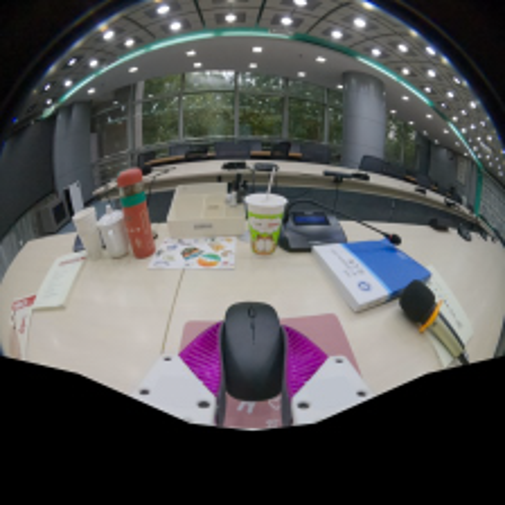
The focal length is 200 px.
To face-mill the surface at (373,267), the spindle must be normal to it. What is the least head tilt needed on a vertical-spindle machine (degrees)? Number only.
2

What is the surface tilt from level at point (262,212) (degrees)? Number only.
89

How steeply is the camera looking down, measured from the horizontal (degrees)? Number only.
33

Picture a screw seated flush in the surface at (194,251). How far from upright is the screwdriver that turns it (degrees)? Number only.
0

